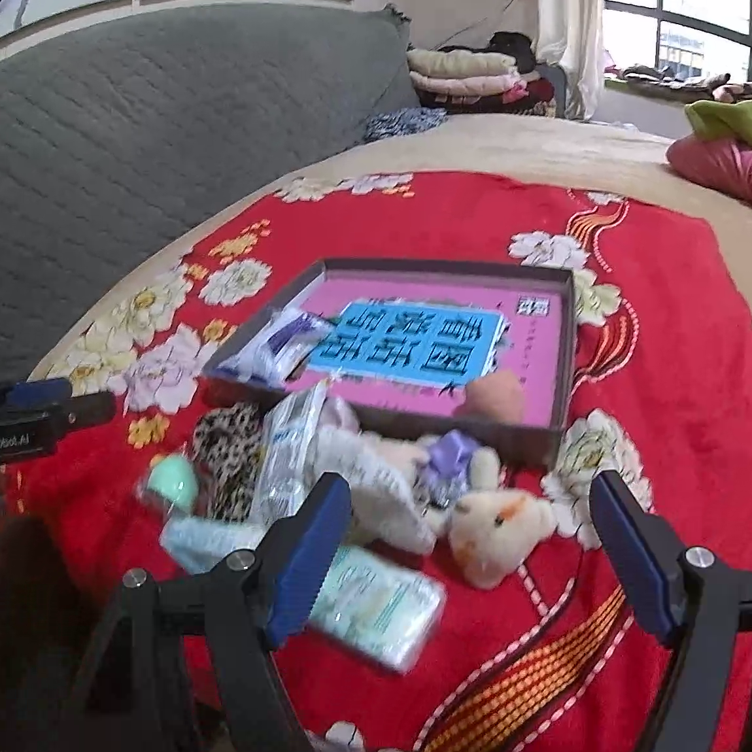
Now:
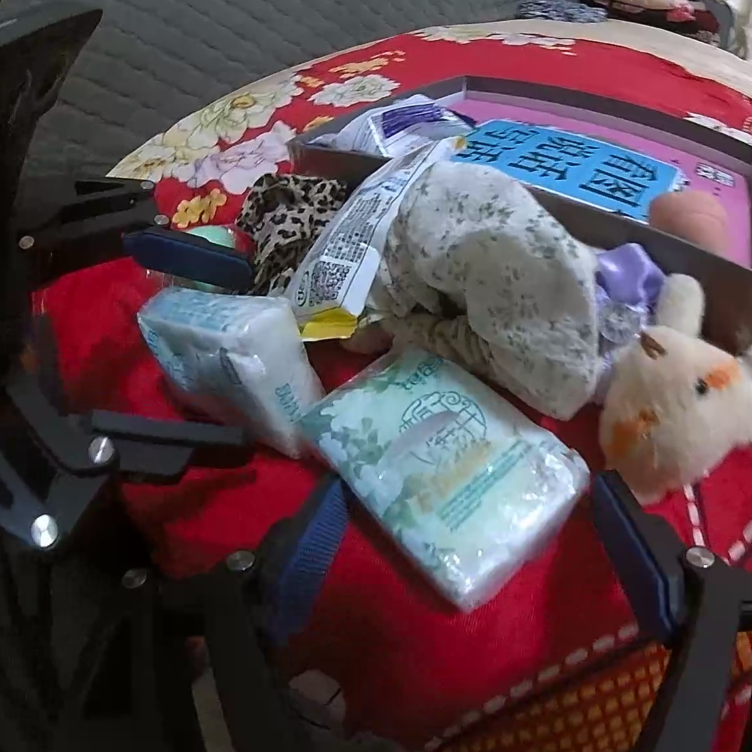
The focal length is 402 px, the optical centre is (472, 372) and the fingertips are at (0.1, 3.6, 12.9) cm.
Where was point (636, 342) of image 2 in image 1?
[454, 507]
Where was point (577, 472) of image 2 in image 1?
[437, 591]
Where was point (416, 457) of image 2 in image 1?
[352, 604]
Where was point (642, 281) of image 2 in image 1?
[457, 459]
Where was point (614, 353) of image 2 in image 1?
[448, 510]
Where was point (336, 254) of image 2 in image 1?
[277, 490]
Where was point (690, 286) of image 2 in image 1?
[486, 458]
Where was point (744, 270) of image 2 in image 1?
[529, 427]
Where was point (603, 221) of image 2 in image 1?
[432, 419]
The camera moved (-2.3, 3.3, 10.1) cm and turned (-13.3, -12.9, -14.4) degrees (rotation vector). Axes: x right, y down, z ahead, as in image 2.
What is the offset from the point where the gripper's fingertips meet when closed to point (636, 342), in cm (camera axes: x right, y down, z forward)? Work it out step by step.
Match in image 1: (454, 507)
Lens distortion: too large to triangulate
Estimated depth ≈ 11.4 cm
Right of the camera ≈ 4.9 cm
Down from the camera ≈ -0.9 cm
Offset = (right, down, depth) - fingertips = (4.9, -0.9, 11.4) - (0.1, 3.6, 12.9) = (4.8, -4.5, -1.5) cm
Between the fingers? no
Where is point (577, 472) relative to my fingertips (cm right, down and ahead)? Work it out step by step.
Match in image 1: (437, 591)
Lens distortion: too large to triangulate
Estimated depth ≈ 11.2 cm
Right of the camera ≈ 3.1 cm
Down from the camera ≈ 2.9 cm
Offset = (right, down, depth) - fingertips = (3.1, 2.9, 11.2) - (0.1, 3.6, 12.9) = (3.0, -0.7, -1.7) cm
Between the fingers? maybe
